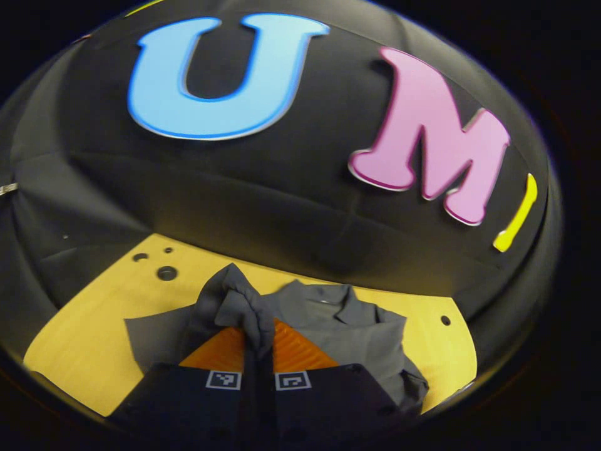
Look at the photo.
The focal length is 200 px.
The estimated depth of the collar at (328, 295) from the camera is 17.7in.
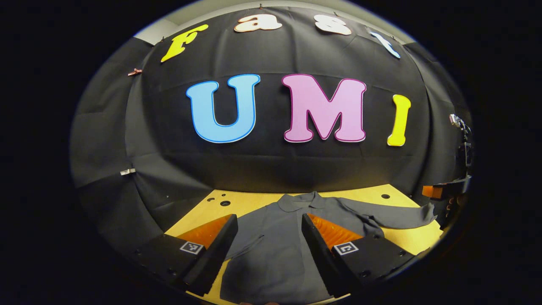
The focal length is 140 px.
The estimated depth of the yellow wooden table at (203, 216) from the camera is 18.9in.
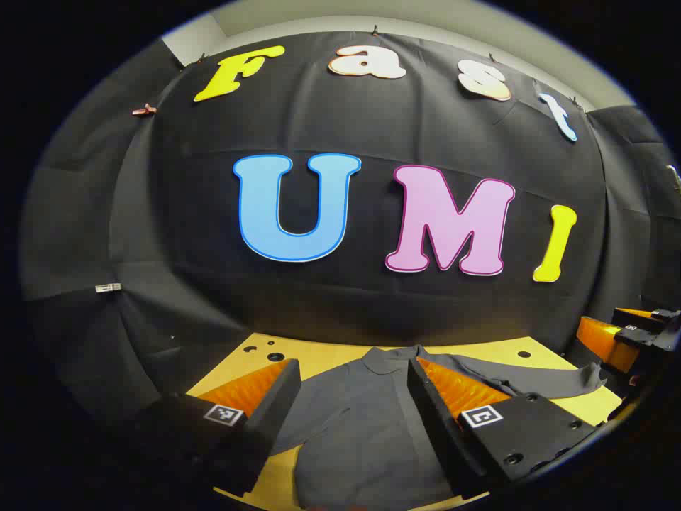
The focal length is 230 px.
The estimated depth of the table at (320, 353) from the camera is 24.5in.
